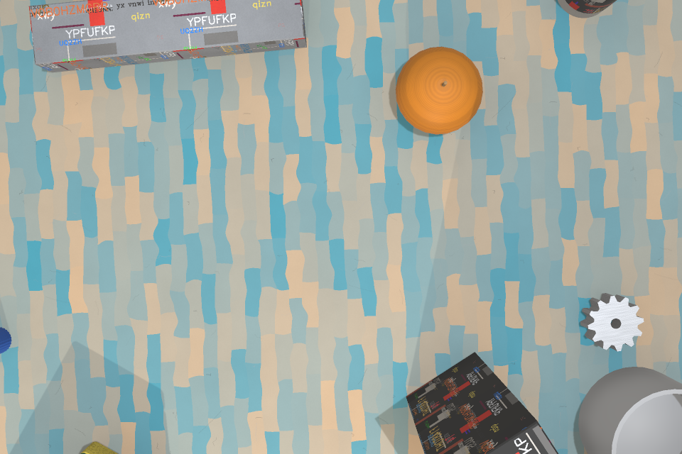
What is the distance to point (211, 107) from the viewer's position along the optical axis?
627 mm

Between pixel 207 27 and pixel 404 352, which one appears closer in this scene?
pixel 207 27

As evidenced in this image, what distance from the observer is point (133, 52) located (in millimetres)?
589

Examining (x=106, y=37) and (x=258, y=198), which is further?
(x=258, y=198)

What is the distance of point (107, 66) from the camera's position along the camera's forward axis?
0.62m

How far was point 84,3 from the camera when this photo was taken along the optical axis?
0.59 m

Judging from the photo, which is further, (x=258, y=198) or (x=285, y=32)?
(x=258, y=198)

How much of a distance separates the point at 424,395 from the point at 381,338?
5.6 cm

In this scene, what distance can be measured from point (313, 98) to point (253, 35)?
0.223ft

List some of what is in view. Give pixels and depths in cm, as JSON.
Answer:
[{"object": "box", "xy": [160, 30], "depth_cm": 58.9}]

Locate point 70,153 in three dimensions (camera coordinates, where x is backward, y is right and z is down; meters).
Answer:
(-0.628, -0.204, -0.056)

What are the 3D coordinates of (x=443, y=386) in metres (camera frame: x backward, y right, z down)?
(-0.593, 0.073, 0.114)

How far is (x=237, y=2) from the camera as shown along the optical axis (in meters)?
0.59

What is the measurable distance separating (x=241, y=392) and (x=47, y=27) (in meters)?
0.30

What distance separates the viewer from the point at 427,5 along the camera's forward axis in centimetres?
62.4

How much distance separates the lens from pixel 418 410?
0.57m

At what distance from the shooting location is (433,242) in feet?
2.06

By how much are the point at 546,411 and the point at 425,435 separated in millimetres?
157
